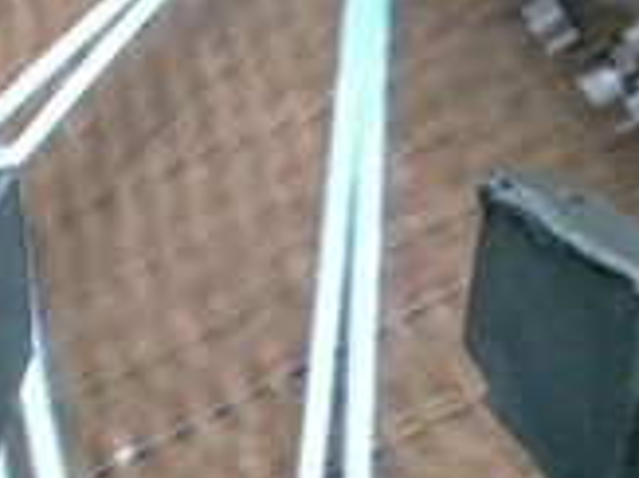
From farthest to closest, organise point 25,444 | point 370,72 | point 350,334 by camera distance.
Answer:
point 370,72
point 350,334
point 25,444

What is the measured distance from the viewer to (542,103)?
276 millimetres

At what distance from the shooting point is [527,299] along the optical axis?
10.6 centimetres

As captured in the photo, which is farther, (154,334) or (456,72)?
(456,72)

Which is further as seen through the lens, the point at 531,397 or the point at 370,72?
the point at 370,72

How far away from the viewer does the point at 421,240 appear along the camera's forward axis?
0.810 ft

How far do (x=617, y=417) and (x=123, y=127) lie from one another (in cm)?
19.5

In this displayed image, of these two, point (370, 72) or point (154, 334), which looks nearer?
point (154, 334)

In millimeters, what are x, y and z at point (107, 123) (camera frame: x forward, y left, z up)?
(254, 64, 35)

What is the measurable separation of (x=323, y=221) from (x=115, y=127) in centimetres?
6.9

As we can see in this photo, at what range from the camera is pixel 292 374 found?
22.2 cm

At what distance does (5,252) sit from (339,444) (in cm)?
12.9

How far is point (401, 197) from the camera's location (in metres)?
0.25

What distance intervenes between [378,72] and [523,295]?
0.18 m

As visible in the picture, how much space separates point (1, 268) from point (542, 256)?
6.5cm

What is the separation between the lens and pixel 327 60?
275 millimetres

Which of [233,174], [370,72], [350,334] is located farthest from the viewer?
[370,72]

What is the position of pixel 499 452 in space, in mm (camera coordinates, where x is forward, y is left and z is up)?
(218, -44, -54)

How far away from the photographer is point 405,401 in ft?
0.73

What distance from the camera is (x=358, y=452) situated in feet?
0.70

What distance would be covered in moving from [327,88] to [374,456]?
0.380 feet

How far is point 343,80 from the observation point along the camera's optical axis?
0.887 ft

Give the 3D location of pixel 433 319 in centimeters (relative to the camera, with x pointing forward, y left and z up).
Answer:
(23.5, -3.0, -2.2)
